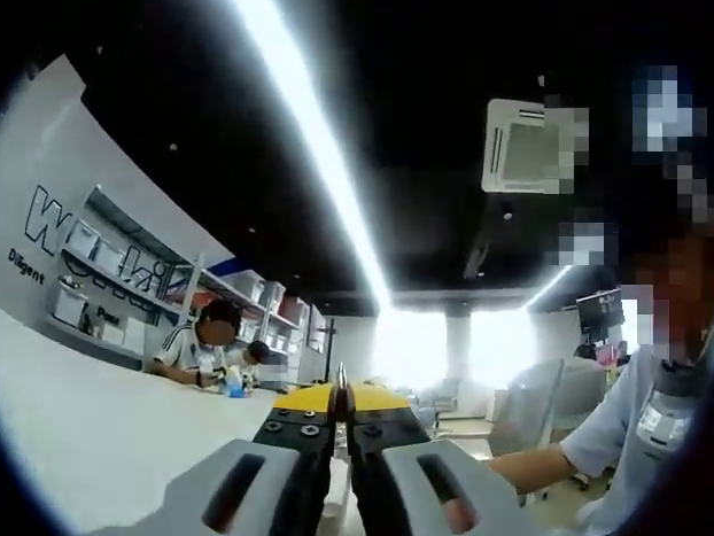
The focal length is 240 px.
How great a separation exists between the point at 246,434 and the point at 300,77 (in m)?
1.782

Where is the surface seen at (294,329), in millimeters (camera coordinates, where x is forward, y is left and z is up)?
(4655, 1254, -1242)

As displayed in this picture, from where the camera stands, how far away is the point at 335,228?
298.9 cm

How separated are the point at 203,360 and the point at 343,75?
1.983 meters

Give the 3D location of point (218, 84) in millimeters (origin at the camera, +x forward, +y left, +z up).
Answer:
(1217, 1035, 1410)

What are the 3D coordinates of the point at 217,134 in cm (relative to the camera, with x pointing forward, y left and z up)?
(167.7, 124.1, 120.8)

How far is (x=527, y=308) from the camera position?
15.187ft

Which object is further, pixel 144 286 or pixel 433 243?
pixel 433 243

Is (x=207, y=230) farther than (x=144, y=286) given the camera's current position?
Yes

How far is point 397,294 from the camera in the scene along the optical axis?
4747 millimetres

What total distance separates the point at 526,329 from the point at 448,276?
2696 mm

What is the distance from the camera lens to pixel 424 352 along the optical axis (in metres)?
4.876

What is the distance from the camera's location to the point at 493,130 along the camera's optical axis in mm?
1310

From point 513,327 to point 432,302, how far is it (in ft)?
6.862

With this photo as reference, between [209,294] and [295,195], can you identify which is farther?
[209,294]

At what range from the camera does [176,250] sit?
1.962m

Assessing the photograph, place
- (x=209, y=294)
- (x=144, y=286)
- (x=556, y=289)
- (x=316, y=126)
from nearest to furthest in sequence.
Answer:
(x=316, y=126) < (x=144, y=286) < (x=209, y=294) < (x=556, y=289)

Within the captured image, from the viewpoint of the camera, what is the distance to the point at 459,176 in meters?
1.963

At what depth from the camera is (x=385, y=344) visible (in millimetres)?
5188

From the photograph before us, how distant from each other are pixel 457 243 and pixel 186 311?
10.672ft

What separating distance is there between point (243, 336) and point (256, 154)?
2.397m

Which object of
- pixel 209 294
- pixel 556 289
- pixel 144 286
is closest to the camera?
pixel 144 286

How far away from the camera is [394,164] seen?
1.985 m
